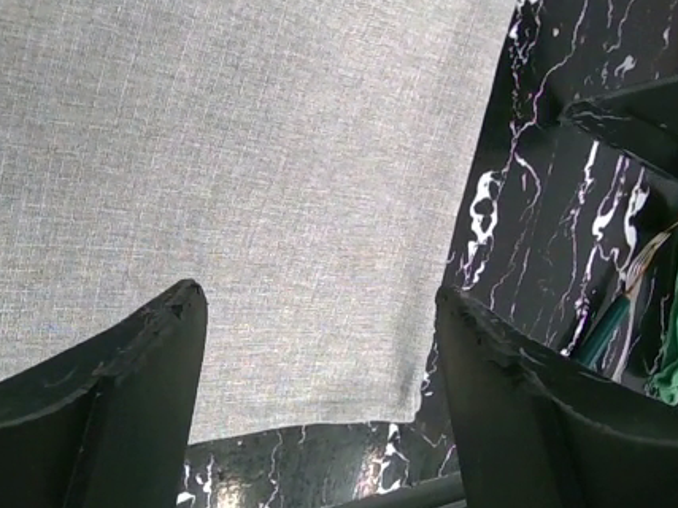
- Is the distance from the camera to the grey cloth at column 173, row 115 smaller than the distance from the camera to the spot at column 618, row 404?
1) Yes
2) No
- 2
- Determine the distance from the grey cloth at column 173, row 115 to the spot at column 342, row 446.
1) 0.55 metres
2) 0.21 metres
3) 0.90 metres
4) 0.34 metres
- 2
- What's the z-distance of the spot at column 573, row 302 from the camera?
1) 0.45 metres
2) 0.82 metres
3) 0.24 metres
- 1
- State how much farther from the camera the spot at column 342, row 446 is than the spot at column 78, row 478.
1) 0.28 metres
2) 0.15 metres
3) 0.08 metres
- 1
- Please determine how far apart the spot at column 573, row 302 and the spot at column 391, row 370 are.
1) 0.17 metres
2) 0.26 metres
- 1
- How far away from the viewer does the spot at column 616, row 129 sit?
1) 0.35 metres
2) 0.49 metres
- 1
